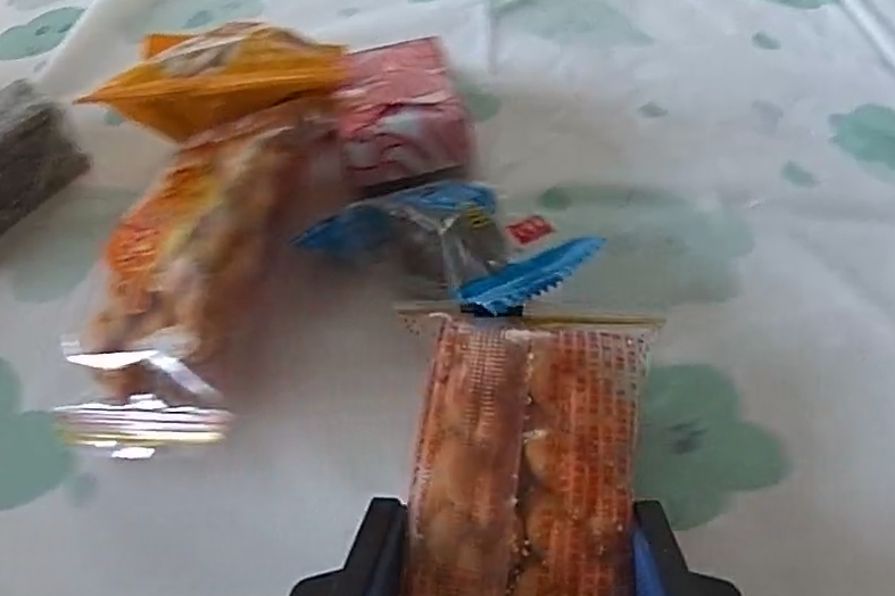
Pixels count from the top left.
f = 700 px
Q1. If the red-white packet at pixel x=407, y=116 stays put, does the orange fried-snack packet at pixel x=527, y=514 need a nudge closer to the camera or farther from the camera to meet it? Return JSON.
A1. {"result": "farther"}

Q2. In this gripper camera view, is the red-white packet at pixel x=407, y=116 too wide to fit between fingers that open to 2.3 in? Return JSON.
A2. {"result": false}

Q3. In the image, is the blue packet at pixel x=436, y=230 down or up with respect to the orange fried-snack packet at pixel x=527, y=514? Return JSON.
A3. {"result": "up"}

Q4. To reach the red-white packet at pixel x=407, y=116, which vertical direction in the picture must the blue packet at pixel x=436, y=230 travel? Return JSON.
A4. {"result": "up"}

